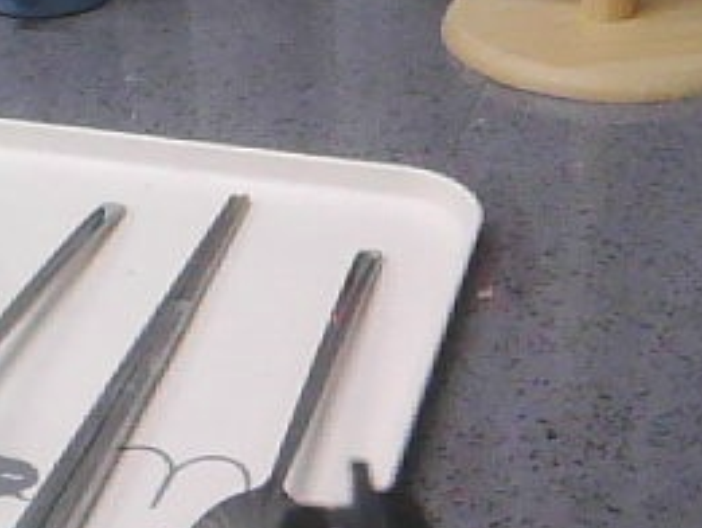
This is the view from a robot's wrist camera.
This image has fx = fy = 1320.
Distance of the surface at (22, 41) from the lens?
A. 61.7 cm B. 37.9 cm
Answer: A
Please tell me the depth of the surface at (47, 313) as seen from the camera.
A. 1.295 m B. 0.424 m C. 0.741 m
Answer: B
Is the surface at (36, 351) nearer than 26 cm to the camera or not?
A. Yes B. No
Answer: B
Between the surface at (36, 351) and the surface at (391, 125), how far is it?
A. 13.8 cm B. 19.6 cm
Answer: B
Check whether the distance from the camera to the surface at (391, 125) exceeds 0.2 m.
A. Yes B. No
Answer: A
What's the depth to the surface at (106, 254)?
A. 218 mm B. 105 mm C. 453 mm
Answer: C
